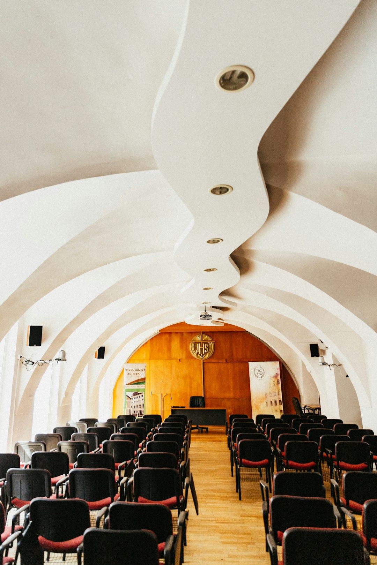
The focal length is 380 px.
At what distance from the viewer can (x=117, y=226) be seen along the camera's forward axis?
19.7ft

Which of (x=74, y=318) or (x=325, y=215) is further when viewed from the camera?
(x=74, y=318)

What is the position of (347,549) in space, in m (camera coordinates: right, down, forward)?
(1.16, 1.96, 2.78)

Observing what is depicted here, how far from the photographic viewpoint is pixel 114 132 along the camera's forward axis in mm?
3824

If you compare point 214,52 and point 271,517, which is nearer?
point 214,52

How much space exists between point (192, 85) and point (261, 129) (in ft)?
2.69

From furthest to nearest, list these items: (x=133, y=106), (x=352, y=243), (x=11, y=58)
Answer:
(x=352, y=243) > (x=133, y=106) > (x=11, y=58)

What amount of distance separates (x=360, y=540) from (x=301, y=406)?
16203mm

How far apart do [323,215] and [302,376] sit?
1415cm

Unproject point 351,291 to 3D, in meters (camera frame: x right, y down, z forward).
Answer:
(3.64, 0.20, 8.47)

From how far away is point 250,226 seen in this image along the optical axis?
5.61 m

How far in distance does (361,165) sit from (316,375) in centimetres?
1163

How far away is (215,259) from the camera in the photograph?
7.49 meters

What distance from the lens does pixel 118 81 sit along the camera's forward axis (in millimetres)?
3225

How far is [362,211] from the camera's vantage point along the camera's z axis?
193 inches

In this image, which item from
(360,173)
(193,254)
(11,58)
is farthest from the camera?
(193,254)

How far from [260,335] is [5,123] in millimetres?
16769

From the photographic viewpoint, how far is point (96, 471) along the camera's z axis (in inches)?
197

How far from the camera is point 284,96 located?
9.54ft

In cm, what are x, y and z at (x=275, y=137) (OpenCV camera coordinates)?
(93, -155, 406)

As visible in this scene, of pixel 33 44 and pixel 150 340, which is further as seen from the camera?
pixel 150 340

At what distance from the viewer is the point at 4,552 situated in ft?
16.1

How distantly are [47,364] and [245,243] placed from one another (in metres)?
6.07
